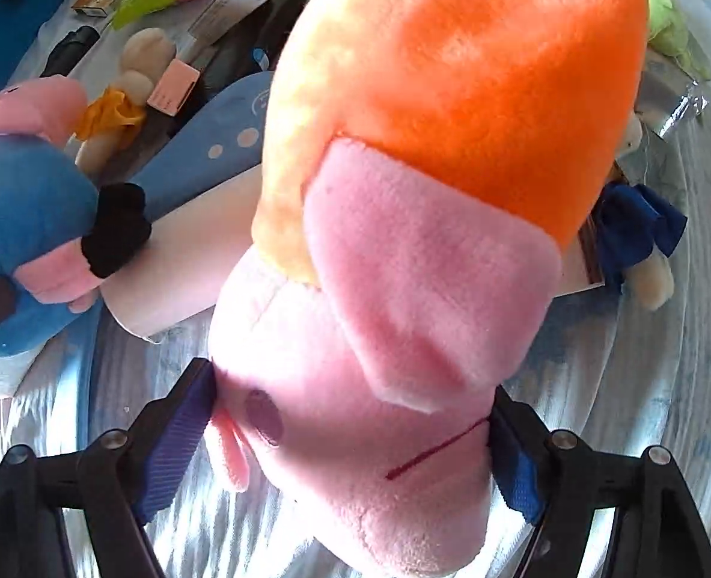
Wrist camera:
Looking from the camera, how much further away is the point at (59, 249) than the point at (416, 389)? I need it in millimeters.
33 mm
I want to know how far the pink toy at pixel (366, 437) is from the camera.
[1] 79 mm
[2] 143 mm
[1]
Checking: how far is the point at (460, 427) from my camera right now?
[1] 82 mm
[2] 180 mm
[1]
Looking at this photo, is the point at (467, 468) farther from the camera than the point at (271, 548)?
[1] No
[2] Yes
[1]
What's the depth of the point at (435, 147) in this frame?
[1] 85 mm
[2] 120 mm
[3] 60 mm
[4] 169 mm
[3]
